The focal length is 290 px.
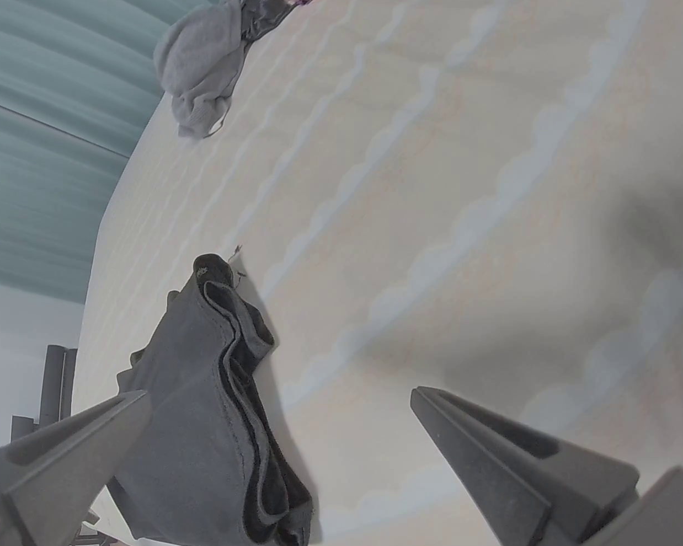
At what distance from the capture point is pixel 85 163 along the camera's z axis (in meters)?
1.168

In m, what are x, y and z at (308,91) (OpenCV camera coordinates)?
(-0.024, -0.162, 0.228)

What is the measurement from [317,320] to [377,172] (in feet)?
0.307

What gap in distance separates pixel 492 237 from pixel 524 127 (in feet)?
0.184

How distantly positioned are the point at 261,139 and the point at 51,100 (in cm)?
166.5

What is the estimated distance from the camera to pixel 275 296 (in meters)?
0.193

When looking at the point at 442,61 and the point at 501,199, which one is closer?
the point at 501,199

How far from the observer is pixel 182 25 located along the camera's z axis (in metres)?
0.304

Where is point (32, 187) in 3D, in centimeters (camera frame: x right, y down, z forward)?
(-185.9, -51.6, 105.1)

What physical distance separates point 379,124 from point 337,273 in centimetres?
9.8

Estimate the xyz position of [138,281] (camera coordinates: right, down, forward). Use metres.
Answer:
(-0.346, 0.019, 0.412)

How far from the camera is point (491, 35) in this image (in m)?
0.132

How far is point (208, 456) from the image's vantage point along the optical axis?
16.7cm

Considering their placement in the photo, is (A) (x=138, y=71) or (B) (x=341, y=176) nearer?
(B) (x=341, y=176)

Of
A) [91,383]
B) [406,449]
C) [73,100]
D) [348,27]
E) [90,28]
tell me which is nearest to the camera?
[406,449]

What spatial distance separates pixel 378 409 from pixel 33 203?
2244 mm

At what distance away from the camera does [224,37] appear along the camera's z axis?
1.094ft

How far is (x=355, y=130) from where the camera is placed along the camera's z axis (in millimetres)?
183

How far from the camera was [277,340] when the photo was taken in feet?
0.597

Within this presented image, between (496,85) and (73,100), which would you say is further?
(73,100)

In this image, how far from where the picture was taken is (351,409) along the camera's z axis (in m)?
0.140

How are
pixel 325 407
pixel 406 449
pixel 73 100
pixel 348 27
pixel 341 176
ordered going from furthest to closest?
pixel 73 100, pixel 348 27, pixel 341 176, pixel 325 407, pixel 406 449

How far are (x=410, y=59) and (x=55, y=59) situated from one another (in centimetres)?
172.5
